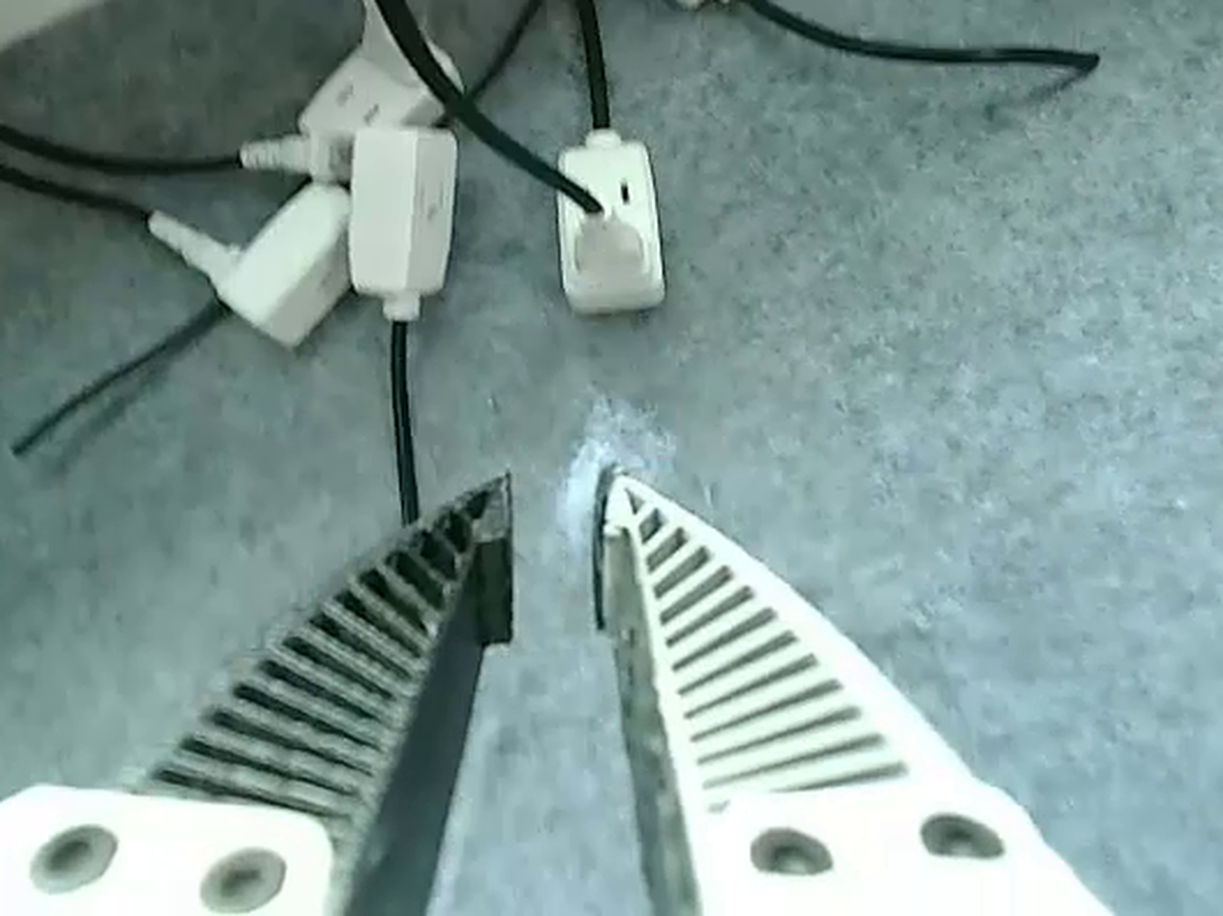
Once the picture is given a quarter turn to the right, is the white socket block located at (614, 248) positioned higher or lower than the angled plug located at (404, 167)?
lower
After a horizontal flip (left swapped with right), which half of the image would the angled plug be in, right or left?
right
